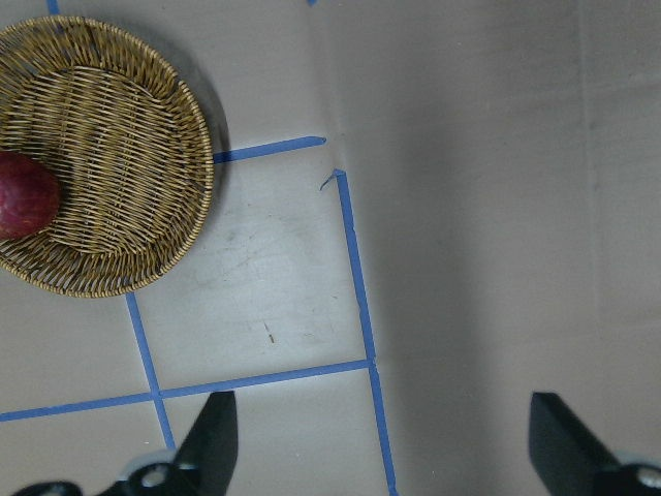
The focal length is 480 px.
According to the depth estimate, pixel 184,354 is 506 millimetres from the camera.
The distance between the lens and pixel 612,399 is 515 millimetres.
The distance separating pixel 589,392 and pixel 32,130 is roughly 616 millimetres.
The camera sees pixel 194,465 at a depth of 108 millimetres.
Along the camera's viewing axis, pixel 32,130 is 449 millimetres out.
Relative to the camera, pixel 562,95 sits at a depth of 443 millimetres.
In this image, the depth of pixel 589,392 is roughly 513 millimetres.
